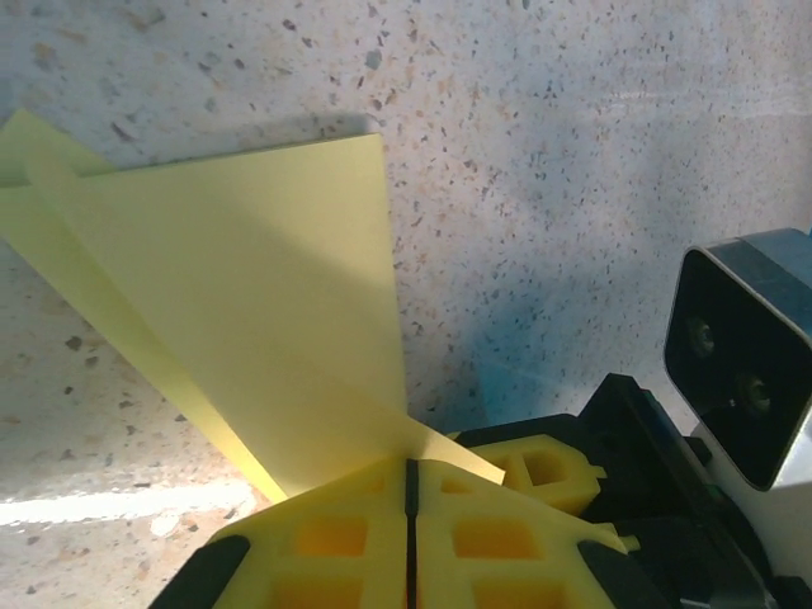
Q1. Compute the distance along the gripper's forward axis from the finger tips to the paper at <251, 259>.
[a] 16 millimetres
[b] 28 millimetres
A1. b

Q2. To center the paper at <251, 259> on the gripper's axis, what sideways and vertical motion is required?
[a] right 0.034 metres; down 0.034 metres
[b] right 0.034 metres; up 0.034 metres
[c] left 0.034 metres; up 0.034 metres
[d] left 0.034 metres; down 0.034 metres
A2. c

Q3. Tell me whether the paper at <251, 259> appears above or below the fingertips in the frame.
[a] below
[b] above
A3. b

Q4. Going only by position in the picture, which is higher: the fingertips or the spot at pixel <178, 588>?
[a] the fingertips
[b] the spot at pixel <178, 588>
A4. a

